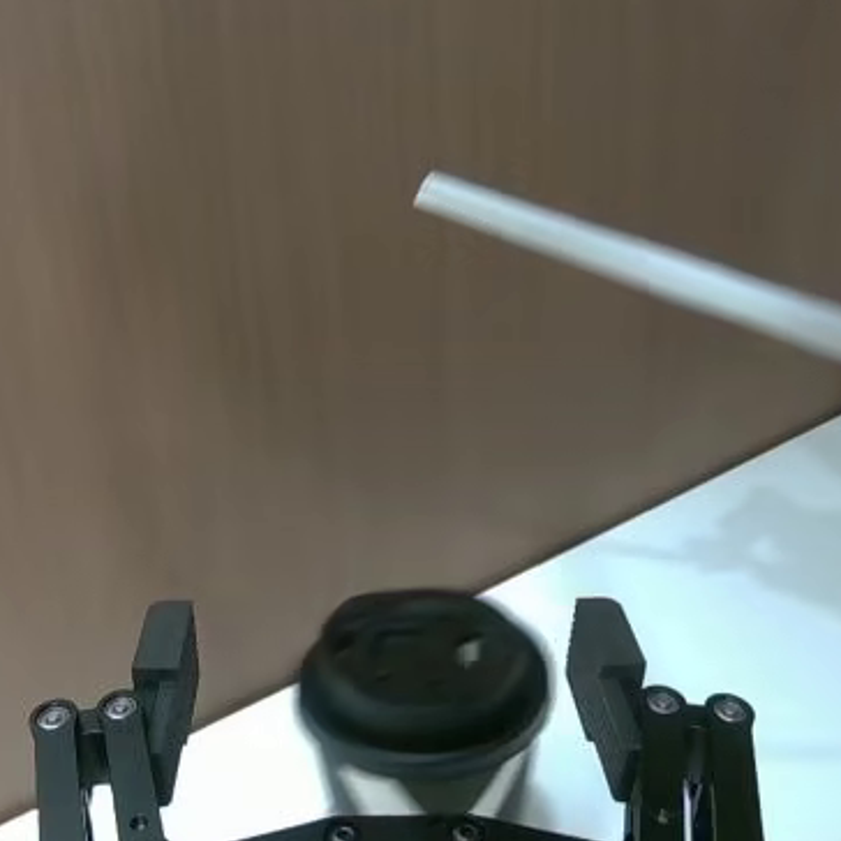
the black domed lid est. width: 83 millimeters
